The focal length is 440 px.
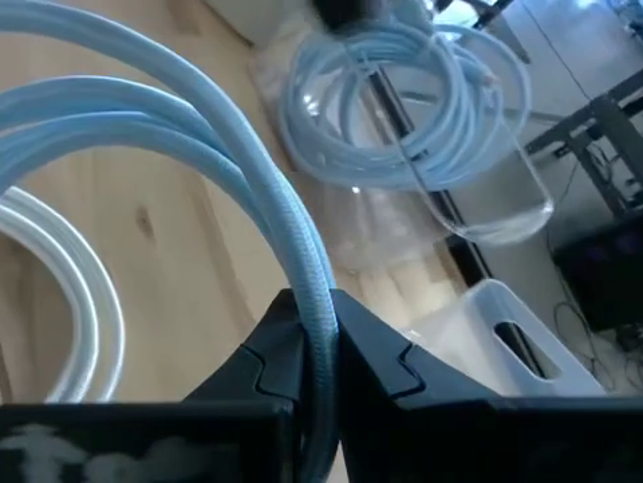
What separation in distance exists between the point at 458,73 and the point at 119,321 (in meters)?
0.288

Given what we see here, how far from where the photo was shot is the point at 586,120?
2664 mm

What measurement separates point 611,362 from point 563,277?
18.65 inches

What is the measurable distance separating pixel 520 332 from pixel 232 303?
205 mm

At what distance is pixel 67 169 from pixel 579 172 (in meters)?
3.364

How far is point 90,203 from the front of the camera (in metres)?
0.235

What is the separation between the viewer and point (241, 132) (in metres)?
0.086

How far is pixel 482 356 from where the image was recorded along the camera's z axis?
37.9 centimetres

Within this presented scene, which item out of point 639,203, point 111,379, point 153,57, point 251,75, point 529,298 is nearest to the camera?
point 153,57

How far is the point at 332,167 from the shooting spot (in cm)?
32.1

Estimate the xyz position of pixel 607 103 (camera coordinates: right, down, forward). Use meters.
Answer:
(1.547, -0.748, 2.507)

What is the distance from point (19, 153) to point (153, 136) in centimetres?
3.3

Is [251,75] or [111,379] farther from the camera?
[251,75]

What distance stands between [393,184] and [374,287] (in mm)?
81

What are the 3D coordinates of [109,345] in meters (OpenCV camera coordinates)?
(-0.100, 0.049, 0.196)

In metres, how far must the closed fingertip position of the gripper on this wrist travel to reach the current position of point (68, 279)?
0.149

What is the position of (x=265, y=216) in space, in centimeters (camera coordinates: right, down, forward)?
(-1.1, -0.5, 8.6)

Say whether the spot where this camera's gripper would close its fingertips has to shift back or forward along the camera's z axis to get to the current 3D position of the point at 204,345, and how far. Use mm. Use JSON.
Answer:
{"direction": "forward", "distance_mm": 131}

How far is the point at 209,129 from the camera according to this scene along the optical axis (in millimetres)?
95

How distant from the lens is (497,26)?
366.9 cm

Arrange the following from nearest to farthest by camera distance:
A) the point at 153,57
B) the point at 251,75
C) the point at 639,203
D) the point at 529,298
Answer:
the point at 153,57 → the point at 251,75 → the point at 529,298 → the point at 639,203

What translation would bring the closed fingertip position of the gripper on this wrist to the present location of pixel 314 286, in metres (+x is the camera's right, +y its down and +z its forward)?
(-0.002, -0.009, -0.025)

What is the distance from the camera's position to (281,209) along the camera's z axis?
85 millimetres

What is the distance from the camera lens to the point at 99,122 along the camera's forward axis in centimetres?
9.7

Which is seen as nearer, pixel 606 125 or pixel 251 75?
pixel 251 75

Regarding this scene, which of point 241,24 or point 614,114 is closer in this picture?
point 241,24

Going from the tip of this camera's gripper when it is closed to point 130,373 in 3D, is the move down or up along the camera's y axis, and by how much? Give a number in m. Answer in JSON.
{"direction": "down", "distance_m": 0.048}
